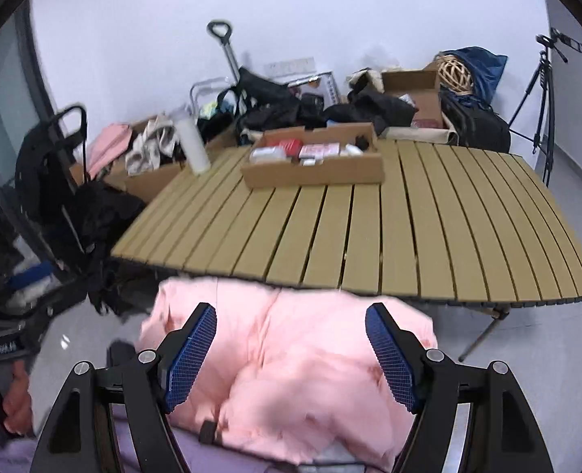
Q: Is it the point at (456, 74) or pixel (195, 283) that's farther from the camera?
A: the point at (456, 74)
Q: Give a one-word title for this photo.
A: Workspace
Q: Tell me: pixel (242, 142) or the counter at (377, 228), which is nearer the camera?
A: the counter at (377, 228)
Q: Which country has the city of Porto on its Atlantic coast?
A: Porto is on the Atlantic coast of Portugal.
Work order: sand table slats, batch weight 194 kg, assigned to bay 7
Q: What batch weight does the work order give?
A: The work order gives a batch weight of 194 kg.
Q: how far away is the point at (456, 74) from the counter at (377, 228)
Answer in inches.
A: 35.9 inches
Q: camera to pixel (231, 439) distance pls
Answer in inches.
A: 6.3 inches
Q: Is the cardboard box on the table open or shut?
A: Open at the top
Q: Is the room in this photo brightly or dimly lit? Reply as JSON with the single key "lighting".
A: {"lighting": "bright"}
